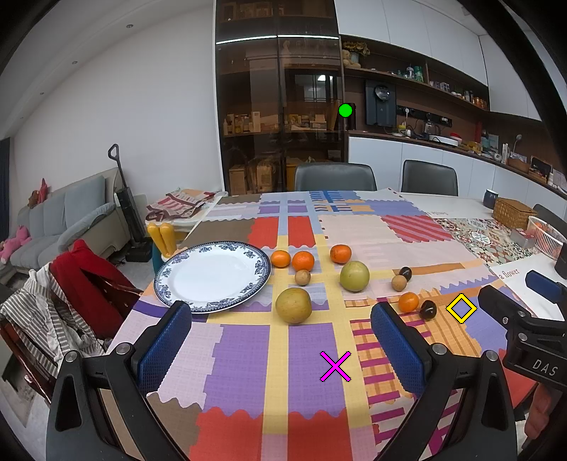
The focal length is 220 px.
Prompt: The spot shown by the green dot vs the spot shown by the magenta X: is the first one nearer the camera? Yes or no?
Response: no

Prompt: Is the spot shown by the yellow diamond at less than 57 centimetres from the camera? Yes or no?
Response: yes

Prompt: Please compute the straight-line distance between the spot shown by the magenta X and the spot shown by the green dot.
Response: roughly 145.2 centimetres

